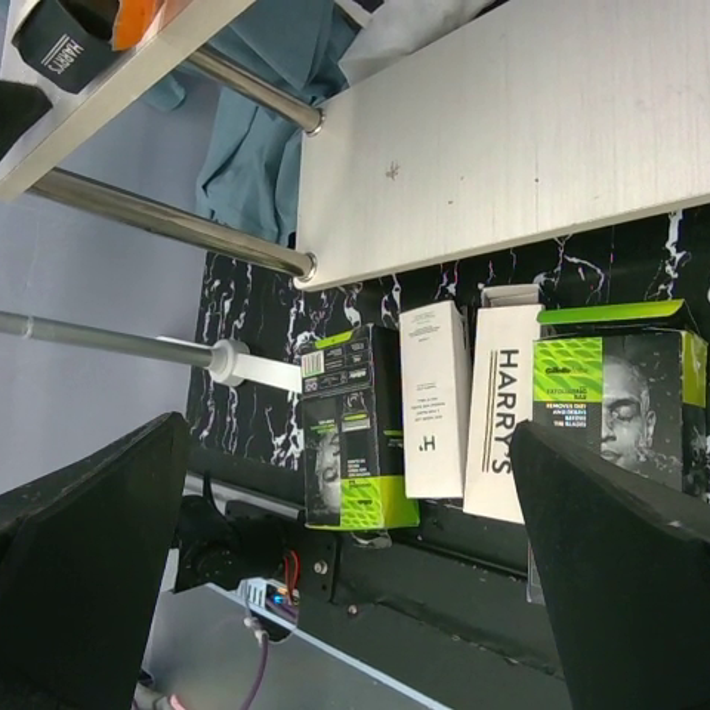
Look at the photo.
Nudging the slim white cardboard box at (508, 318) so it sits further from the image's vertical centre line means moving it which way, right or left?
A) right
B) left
A
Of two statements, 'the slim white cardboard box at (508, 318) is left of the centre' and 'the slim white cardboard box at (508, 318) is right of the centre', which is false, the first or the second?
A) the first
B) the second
A
